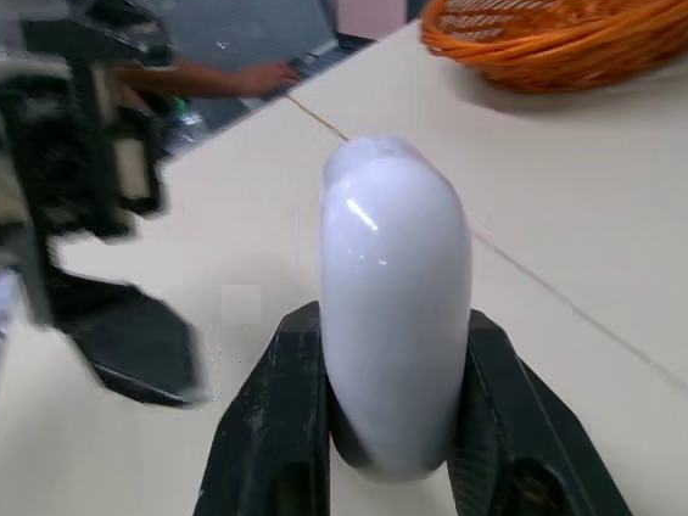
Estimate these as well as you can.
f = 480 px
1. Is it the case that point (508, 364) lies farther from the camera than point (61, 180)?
no
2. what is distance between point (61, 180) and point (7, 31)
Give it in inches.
Approximately 2.1 in.
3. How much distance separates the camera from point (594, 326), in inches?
Around 9.8 in.
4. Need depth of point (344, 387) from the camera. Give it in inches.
Depth: 2.6 in.
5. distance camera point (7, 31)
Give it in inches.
Estimated at 5.0 in.
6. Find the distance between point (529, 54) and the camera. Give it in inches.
14.1 in from the camera.
